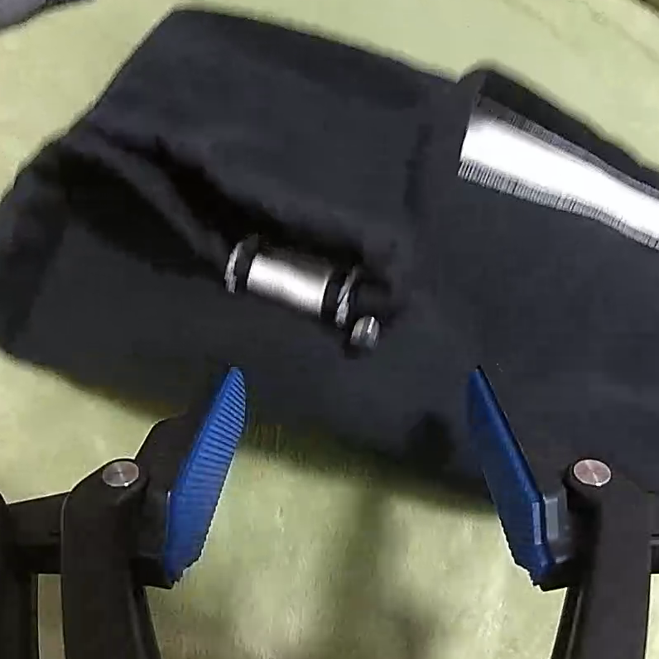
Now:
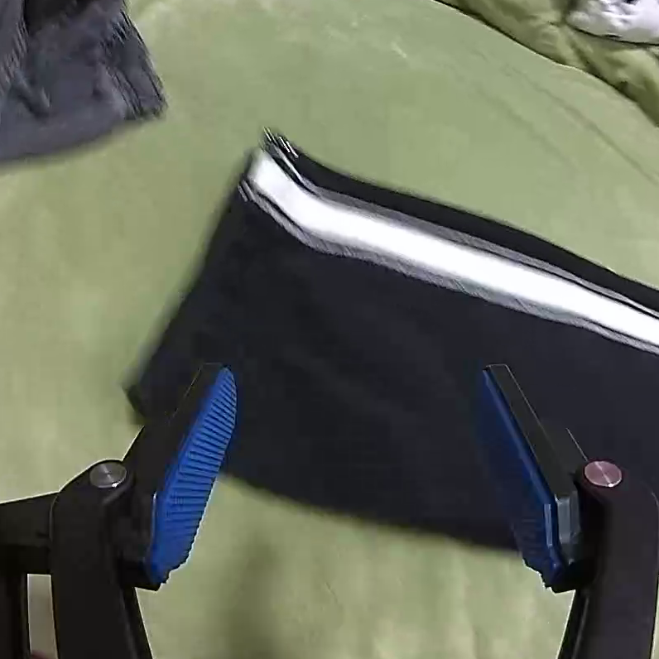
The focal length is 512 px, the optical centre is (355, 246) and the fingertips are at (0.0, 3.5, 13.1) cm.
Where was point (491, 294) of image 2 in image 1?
[485, 175]
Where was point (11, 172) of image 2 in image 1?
out of view
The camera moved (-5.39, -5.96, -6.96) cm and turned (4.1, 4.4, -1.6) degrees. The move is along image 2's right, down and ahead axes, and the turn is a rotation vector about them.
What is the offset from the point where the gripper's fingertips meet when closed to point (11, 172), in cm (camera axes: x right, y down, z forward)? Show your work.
Match in image 1: out of view, so can't triangulate
Depth by eye ≈ 26.4 cm
Right of the camera ≈ -21.4 cm
Down from the camera ≈ -4.6 cm
From the fingertips = (right, down, depth) - fingertips = (-21.4, -4.6, 26.4) - (0.0, 3.5, 13.1) = (-21.4, -8.1, 13.3) cm
If I closed now, would that point be between the fingertips? no
